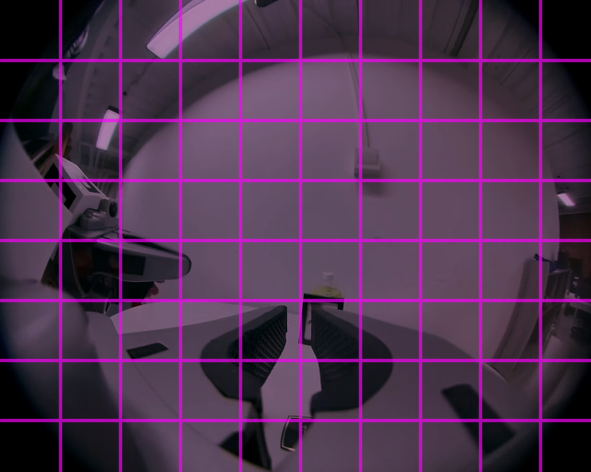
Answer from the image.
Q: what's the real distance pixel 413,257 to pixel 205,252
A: Approx. 931 mm.
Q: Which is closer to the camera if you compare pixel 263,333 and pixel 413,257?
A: Pixel 263,333.
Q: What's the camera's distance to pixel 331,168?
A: Approx. 490 mm.
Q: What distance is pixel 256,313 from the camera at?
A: Approx. 91 mm.
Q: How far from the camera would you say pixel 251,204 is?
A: Approx. 580 mm.
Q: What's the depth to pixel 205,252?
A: Approx. 658 mm.
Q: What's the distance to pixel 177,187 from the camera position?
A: Approx. 742 mm.
